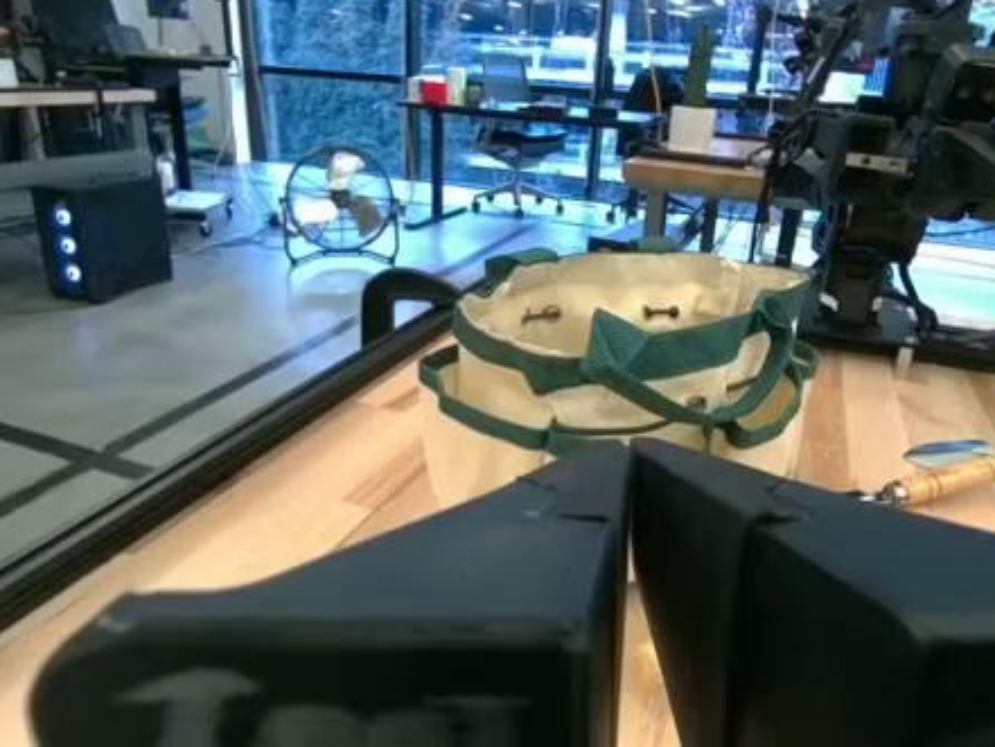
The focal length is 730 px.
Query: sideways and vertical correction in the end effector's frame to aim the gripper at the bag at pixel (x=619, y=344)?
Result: 1.1 centimeters to the right / 4.0 centimeters down
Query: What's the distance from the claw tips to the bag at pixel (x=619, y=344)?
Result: around 17.5 centimeters
